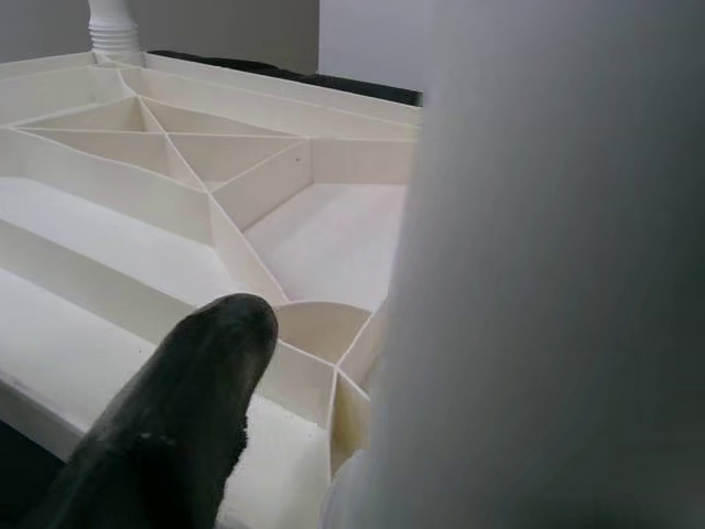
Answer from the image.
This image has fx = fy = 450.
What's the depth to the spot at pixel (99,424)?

About 62 mm.

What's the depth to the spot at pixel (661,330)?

About 63 mm.

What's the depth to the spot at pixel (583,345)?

About 68 mm.

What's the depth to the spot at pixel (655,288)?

About 60 mm.

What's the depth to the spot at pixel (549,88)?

About 68 mm.

